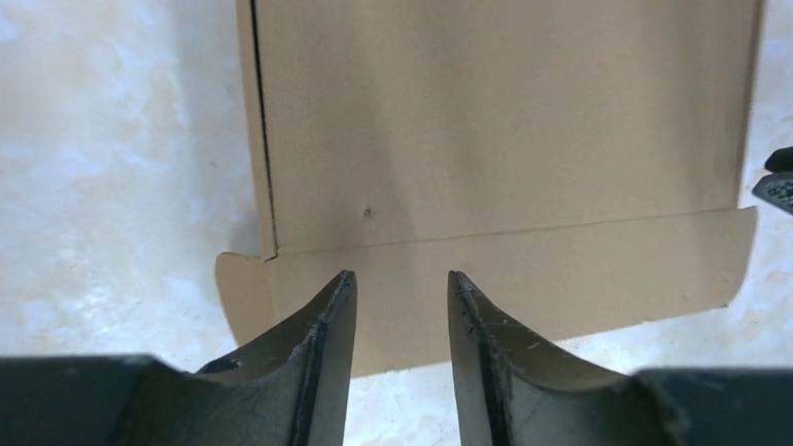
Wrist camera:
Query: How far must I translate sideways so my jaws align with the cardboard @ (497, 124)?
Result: right by 1.7 inches
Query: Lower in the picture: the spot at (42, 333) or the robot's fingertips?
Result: the spot at (42, 333)
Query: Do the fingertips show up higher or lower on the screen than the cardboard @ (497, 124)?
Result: lower
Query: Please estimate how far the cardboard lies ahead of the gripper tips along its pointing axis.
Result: roughly 3.0 inches
